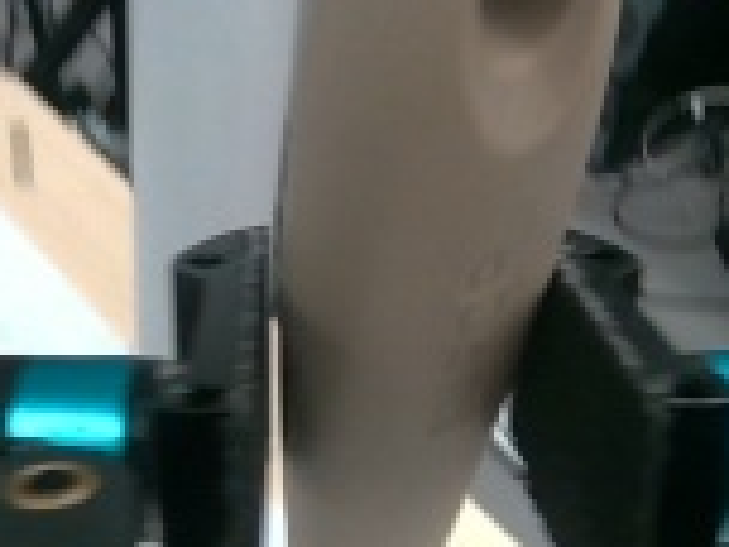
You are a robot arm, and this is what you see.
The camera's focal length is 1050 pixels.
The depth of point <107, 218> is 0.64 metres.
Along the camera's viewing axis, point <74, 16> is 1.42 metres out.
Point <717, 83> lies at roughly 1.72 metres from the camera.
